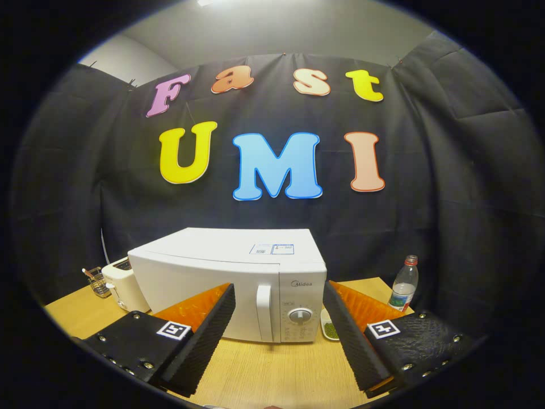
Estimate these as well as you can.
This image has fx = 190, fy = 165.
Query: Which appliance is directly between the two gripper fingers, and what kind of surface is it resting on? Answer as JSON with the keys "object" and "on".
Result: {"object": "microwave", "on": "wooden table"}
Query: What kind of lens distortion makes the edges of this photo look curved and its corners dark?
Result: Wide-angle fisheye distortion
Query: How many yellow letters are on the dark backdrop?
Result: Two
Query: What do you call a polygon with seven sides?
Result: A heptagon
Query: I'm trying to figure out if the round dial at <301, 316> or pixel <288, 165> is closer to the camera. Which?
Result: The round dial at <301, 316>.
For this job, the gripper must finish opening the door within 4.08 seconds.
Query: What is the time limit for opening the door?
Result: 4.08 seconds
